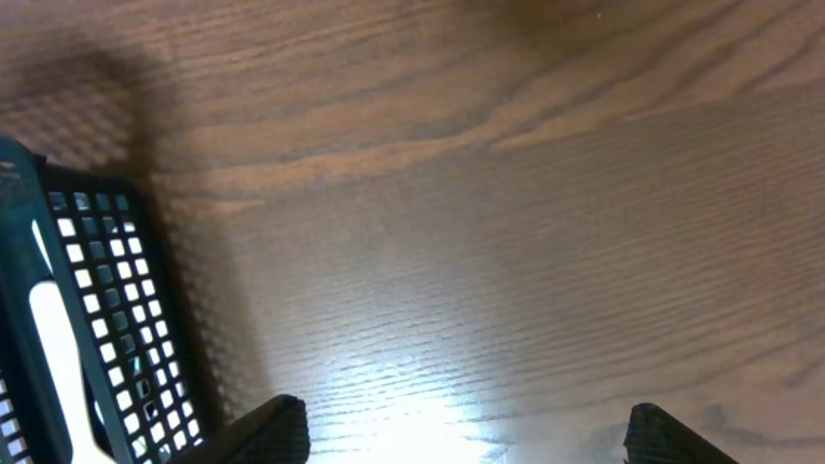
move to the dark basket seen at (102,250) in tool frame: 181 millimeters left, 22 millimeters down, 144 millimeters forward
